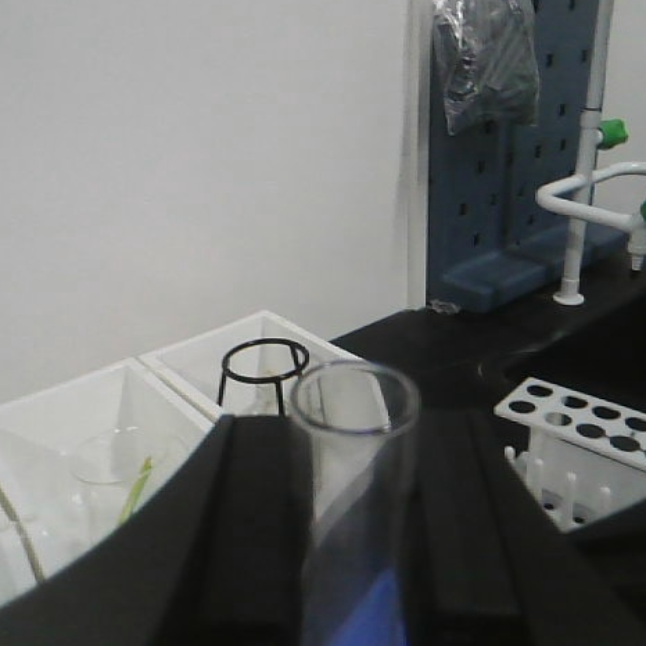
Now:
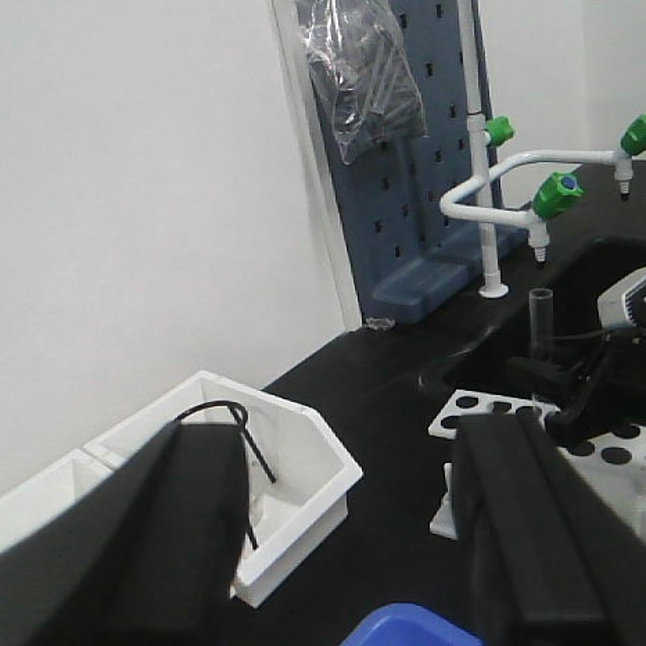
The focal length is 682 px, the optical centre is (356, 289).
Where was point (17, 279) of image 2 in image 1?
[109, 176]
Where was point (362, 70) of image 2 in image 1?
[488, 42]
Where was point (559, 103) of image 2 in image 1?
out of view
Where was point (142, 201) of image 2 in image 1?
[242, 127]
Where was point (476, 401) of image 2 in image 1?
[548, 392]
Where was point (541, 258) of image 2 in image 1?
[636, 267]
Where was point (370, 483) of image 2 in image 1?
hidden
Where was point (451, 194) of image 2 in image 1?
[550, 187]
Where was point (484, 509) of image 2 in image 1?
on the gripper
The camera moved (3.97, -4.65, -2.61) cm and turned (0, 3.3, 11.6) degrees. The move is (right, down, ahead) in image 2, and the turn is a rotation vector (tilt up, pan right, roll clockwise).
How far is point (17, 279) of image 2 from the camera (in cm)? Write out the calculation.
Same point in image 1: (109, 176)
Lens distortion: small
Corrected for the turn = (109, 176) rotated by (0, -3.3, -11.6) degrees = (46, 231)
Disparity in y = 231 - 279 = -48 px
Pixels from centre = 231 - 289 = -58 px
Depth = (focal length * move down - pixels from centre * move ahead) / disparity = (682 * (-4.65) - (-58) * (-2.61)) / (-48) = (-3171.3 - 151.38) / (-48) = -3322.68 / (-48) = 69.2 cm
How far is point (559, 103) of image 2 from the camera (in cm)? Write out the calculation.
Same point in image 1: out of view, so can't triangulate
Estimated depth ~ 148.7 cm
